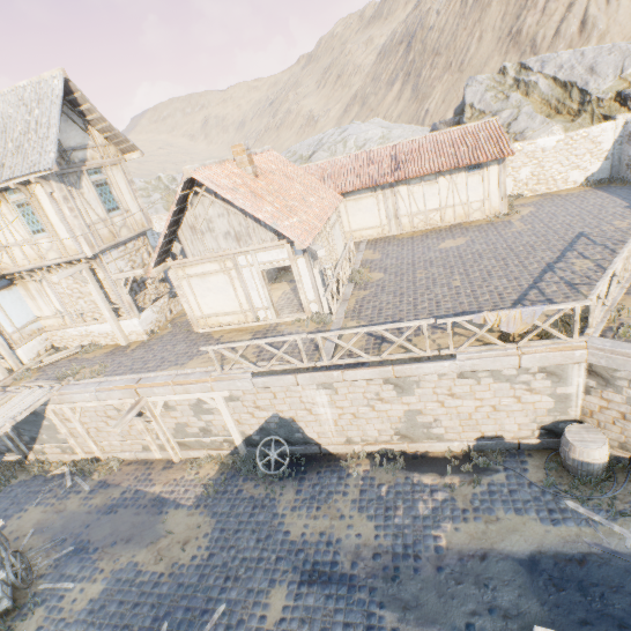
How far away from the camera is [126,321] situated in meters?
16.2

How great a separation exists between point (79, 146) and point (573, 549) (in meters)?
20.0

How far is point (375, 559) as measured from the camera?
8.84 m

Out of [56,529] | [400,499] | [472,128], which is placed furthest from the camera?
[472,128]

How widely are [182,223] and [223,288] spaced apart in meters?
2.71

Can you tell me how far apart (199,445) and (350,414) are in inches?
236

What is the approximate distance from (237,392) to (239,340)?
2.62 meters

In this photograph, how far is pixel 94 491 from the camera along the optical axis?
13.6 m

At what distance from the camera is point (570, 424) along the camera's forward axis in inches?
371

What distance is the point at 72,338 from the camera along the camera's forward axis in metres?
17.3

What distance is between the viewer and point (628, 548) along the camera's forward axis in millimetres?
7575

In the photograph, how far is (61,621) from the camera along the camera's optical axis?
9.63 metres

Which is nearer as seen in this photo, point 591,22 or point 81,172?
point 81,172

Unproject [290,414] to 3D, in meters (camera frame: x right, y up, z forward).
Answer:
(-0.77, -3.17, 11.83)

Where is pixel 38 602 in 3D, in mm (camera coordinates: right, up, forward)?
(-7462, -7773, 10202)

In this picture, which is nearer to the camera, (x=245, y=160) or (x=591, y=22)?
(x=245, y=160)

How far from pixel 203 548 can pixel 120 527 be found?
3.33m

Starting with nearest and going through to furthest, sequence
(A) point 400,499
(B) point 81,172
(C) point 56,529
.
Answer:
(A) point 400,499
(C) point 56,529
(B) point 81,172

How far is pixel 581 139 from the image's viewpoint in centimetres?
1961

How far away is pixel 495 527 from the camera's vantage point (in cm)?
874

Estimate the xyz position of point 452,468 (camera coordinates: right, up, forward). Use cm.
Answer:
(398, -444, 1048)

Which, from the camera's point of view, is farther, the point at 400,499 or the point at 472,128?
the point at 472,128

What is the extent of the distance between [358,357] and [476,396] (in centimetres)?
342
